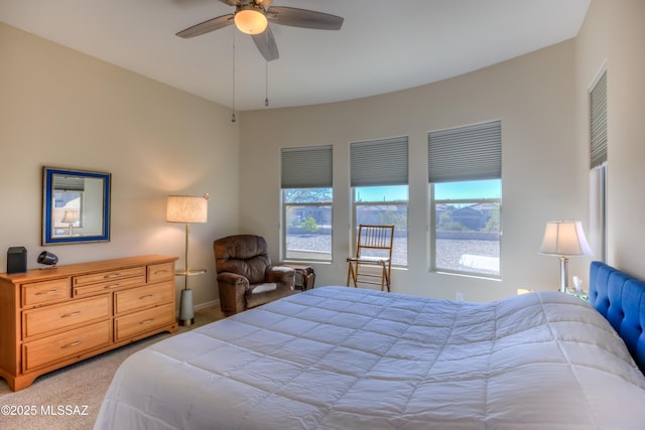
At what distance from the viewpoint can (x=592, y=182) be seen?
2.47 m

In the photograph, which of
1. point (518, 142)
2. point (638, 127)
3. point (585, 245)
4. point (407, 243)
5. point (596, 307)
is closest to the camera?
point (638, 127)

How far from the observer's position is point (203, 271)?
12.2 ft

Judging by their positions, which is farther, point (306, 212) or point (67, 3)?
point (306, 212)

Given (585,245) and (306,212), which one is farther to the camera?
(306,212)

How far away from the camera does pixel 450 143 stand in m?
3.74

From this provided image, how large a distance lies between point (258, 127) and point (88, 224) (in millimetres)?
2601

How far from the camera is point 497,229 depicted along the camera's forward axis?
3506 mm

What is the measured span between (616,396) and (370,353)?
85 centimetres

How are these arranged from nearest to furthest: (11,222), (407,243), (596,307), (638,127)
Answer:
(638,127) < (596,307) < (11,222) < (407,243)

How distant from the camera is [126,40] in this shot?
9.38ft

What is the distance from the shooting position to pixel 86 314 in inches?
106

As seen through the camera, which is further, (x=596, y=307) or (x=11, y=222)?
(x=11, y=222)

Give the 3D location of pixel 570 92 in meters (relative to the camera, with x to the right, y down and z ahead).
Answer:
(2.32, -1.15, 2.91)

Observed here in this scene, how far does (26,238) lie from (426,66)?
4.19 metres

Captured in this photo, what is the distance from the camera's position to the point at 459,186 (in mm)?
3758

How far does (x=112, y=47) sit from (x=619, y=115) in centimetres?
404

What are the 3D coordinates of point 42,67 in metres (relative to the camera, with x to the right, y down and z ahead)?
(-2.54, -1.34, 2.84)

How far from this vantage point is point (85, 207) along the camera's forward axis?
123 inches

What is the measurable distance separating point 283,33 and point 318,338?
2.53 meters

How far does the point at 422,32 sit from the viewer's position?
271 cm

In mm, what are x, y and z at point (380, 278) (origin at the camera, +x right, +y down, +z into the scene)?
(787, 862, 4234)

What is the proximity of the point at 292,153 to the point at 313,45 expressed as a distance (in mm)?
1956
